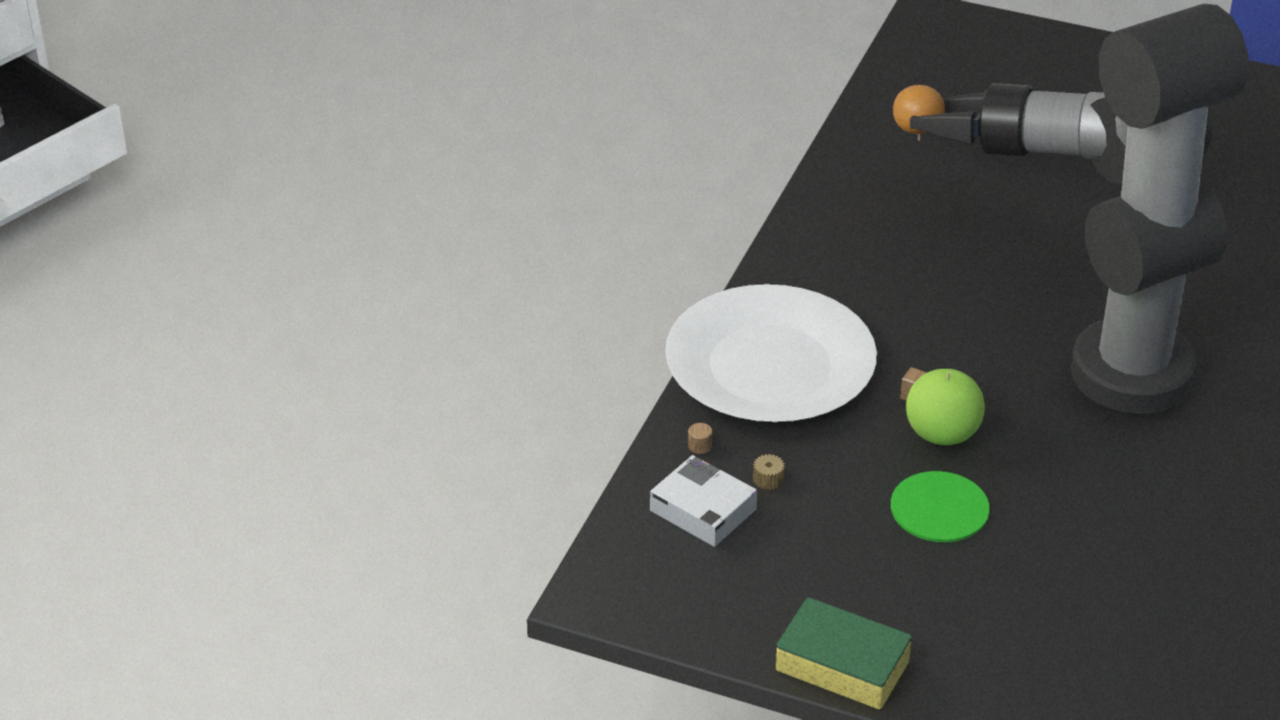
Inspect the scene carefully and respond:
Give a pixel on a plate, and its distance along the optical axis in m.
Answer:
(771, 352), 2.711 m

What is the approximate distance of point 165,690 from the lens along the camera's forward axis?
314.0 centimetres

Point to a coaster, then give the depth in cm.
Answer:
[940,506], 252.3 cm

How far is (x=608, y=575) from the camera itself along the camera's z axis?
8.051 feet

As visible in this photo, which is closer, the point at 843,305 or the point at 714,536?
the point at 714,536

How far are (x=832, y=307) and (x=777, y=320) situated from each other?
0.209 ft

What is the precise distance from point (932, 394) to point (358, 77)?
1906mm

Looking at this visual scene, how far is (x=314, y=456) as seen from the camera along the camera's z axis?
11.406ft

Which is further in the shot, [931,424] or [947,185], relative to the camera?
[947,185]

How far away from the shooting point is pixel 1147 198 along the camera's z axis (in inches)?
98.07

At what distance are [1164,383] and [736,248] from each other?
4.273 feet

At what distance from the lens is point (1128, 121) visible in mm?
2440

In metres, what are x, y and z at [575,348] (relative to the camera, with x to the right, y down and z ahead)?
(-0.097, -0.017, 3.657)

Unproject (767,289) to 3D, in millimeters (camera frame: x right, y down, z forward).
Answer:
(145, -80, 2769)

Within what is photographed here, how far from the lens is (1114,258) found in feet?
8.335

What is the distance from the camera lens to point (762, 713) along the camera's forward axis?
122.40 inches

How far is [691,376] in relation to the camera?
2664 millimetres

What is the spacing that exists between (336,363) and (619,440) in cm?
45.7

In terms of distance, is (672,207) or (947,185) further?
(672,207)
